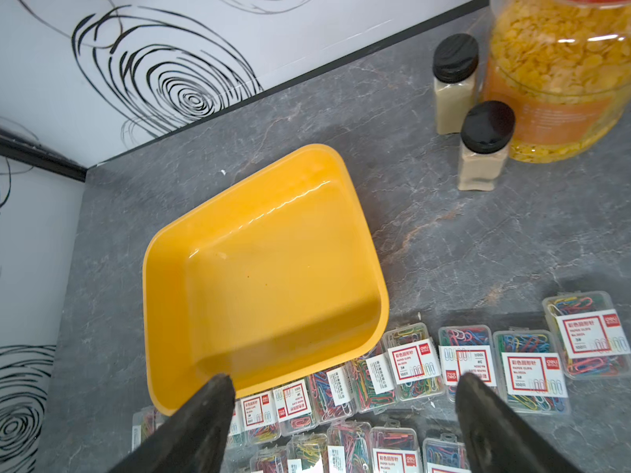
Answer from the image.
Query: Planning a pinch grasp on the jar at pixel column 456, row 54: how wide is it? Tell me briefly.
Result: The width of the jar at pixel column 456, row 54 is 4.2 centimetres.
